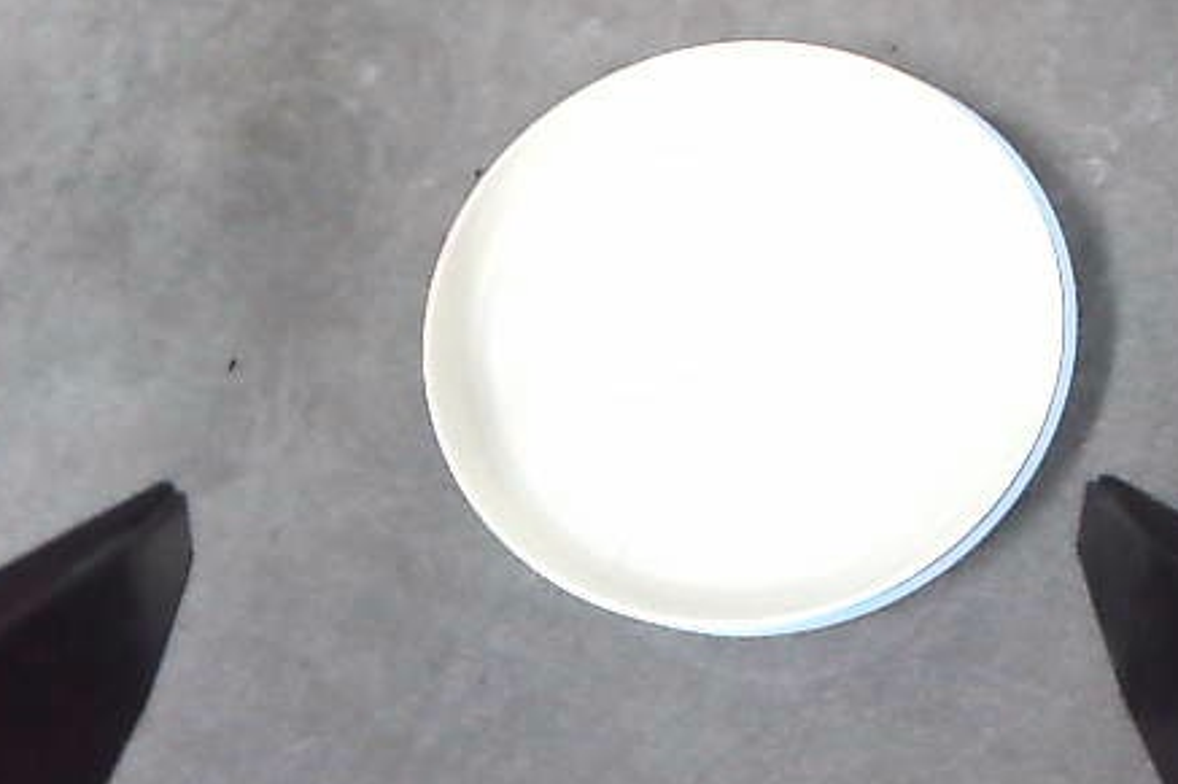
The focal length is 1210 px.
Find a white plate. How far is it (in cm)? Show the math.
Pixel: (748, 338)
Opposite edges: (436, 259), (1064, 416)
Size in pixels = sqrt((1064 - 436)**2 + (416 - 259)**2) = 647 px
Real size ~ 21.3 cm
Depth = focal length * real size / size in pixels = 1210 * 21.3 / 647 = 39.8 cm
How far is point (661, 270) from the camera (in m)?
0.427
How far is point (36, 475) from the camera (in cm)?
48.0
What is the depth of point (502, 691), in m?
0.386
